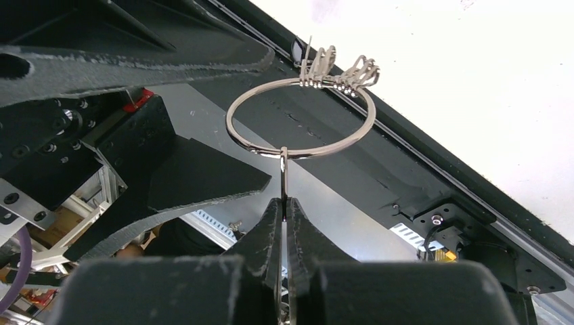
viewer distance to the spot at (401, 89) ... 12.0in.
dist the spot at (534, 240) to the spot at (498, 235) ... 1.6in.
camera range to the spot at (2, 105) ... 3.8in.
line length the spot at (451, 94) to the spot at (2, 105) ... 12.8in.
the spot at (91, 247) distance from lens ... 6.5in.
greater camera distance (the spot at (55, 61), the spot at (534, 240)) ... The spot at (534, 240).
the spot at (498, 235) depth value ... 14.6in.
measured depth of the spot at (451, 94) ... 11.3in.
